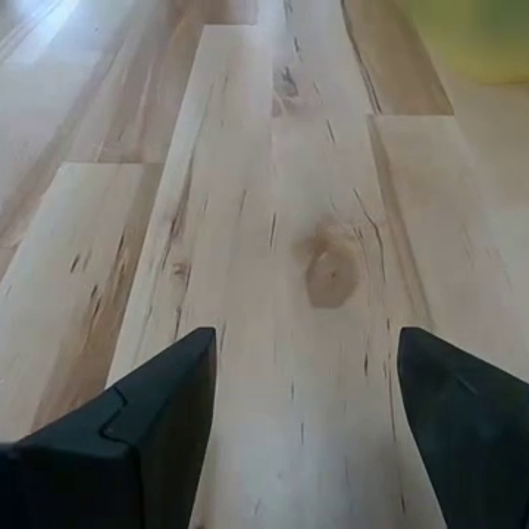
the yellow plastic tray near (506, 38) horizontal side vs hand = Right
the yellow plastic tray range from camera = 25 cm
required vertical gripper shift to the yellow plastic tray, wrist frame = Up: 8 cm
